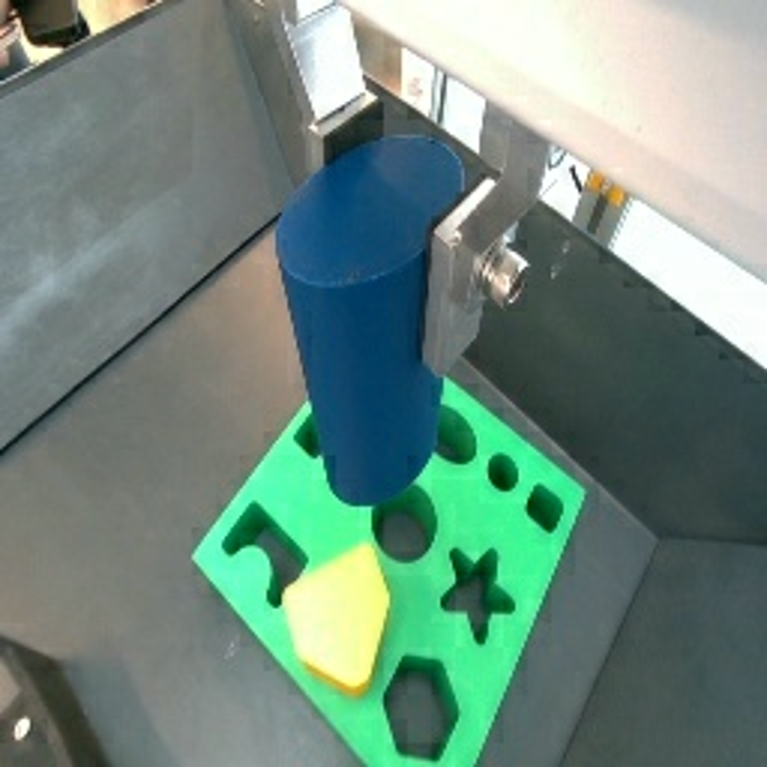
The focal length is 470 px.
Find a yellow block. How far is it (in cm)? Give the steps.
Location: (337, 612)
Endpoints: (295, 641), (386, 611)
Apparent span = √((386 - 295)² + (641 - 611)²) = 96 px
Actual span ≈ 5.9 cm
Depth = focal length × actual span / apparent span = 470 × 5.9 / 96 = 28.9 cm
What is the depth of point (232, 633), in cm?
38.7
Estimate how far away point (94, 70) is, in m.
0.481
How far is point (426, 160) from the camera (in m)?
0.142
